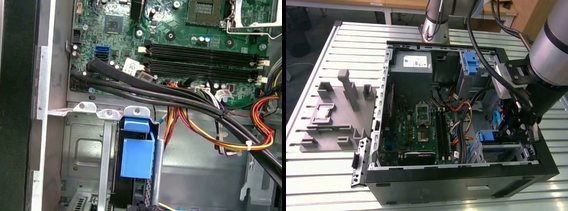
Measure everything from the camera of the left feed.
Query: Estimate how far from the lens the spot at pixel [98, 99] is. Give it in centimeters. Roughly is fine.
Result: 30 cm
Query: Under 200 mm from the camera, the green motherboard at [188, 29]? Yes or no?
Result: no
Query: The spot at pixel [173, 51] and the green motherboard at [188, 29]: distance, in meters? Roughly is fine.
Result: 0.04 m
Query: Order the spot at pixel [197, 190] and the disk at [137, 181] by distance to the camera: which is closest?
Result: the disk at [137, 181]
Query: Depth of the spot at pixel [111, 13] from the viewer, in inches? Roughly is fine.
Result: 12 in
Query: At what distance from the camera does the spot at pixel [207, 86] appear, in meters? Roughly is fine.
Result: 0.29 m
